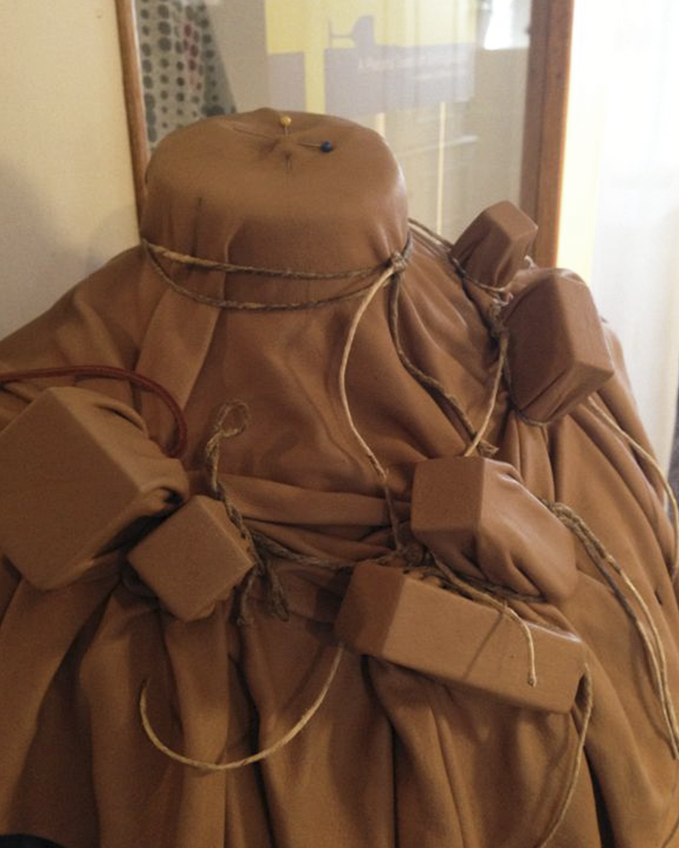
What is the depth value of the wooden block under leather at (457, 640)? Answer in mm. No need to be exact. Reply in plain English. 554 mm.
From the image, estimate how long the wooden block under leather at (457, 640) really is. Answer in mm. No need to be exact. Reply in plain English. Approximately 100 mm.
